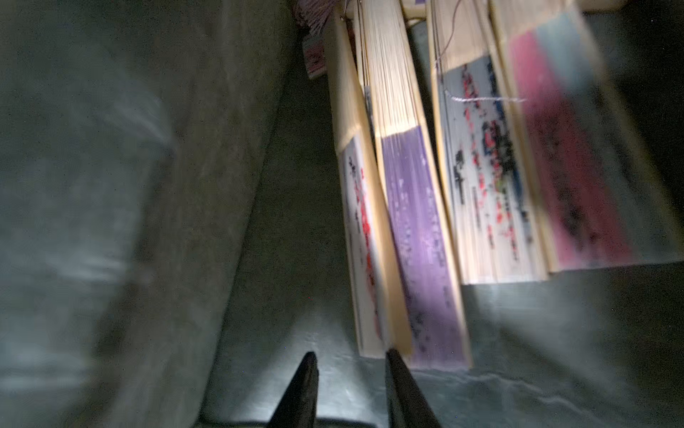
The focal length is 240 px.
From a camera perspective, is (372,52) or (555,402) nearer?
(555,402)

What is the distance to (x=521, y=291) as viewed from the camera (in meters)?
0.108

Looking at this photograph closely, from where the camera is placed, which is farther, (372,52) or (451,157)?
(372,52)

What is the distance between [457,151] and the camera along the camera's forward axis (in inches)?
4.66

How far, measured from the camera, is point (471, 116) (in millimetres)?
120

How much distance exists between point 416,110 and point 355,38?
0.068 meters

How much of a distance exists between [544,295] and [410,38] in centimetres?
15.2

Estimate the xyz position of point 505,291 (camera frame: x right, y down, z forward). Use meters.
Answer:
(0.074, 0.031, 0.110)

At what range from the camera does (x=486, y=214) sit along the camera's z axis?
0.108 m

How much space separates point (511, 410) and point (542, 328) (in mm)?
34

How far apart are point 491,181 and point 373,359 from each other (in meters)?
0.097

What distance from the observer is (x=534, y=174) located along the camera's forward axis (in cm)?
10.5

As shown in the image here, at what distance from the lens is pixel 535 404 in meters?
0.097

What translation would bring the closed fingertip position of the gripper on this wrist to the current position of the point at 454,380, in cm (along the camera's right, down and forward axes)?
(4.9, 1.6, 1.2)

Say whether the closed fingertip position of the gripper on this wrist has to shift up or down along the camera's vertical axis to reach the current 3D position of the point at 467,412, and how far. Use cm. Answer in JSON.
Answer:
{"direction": "down", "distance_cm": 2.7}

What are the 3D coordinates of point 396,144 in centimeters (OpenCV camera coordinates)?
(2.8, -3.7, 12.7)

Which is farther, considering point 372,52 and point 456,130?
point 372,52

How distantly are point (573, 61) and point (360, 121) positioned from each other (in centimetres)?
9.8

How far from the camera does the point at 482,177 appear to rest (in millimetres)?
112

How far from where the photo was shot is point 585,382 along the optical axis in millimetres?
94

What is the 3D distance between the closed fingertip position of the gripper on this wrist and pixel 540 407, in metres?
0.081

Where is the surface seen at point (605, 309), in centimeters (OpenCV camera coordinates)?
(10.7, 3.4, 9.8)

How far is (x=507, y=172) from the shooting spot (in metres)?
0.109
